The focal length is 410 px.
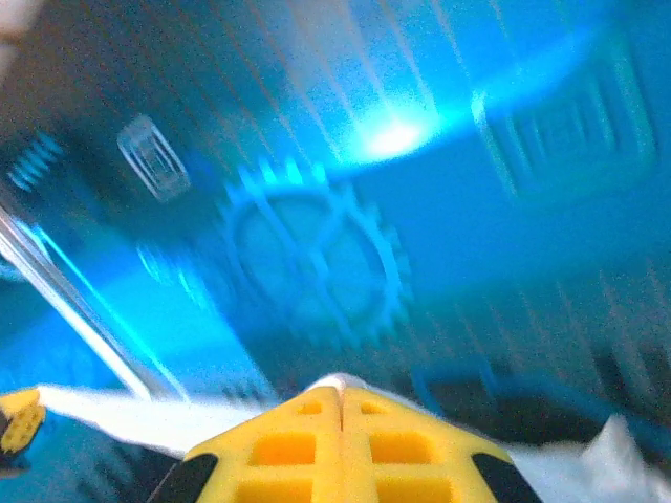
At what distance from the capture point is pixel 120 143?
0.563m

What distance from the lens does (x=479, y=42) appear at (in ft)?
1.065

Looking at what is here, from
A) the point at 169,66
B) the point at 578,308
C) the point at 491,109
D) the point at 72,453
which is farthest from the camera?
the point at 72,453

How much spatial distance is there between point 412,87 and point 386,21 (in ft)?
0.191

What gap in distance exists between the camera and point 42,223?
0.768 meters

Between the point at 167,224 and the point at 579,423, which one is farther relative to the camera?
the point at 167,224

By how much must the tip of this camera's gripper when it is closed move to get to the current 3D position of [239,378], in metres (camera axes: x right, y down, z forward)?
(-0.188, 0.200, 0.689)

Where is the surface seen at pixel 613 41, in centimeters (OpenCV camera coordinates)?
(19.7, -15.3, 28.9)

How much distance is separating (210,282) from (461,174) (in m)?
0.432

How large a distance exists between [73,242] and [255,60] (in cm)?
56.2

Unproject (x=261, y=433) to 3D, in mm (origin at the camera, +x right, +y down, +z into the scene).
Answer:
(-13, 31, 71)

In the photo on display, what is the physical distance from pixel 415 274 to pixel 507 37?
25.4 centimetres

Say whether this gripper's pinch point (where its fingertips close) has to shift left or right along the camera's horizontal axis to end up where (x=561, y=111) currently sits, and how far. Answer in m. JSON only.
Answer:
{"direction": "right", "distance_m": 0.179}

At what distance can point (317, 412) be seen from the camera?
0.260ft

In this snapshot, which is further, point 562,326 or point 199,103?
point 199,103

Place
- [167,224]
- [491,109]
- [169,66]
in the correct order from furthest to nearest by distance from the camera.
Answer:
[167,224] → [169,66] → [491,109]

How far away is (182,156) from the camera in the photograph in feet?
1.738

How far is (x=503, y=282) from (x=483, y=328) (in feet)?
0.237

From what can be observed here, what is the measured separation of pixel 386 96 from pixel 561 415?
0.429 m

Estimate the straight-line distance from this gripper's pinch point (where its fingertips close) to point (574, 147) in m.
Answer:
0.336

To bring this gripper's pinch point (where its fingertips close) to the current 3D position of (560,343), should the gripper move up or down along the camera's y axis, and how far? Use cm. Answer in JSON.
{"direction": "down", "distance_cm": 6.1}

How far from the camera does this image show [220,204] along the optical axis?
55.0cm

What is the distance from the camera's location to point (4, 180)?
28.99 inches

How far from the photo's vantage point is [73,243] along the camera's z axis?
2.490 ft

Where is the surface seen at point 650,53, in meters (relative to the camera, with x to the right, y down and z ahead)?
(0.220, -0.142, 0.285)

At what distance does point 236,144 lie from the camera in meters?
0.482

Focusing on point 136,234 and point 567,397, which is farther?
point 136,234
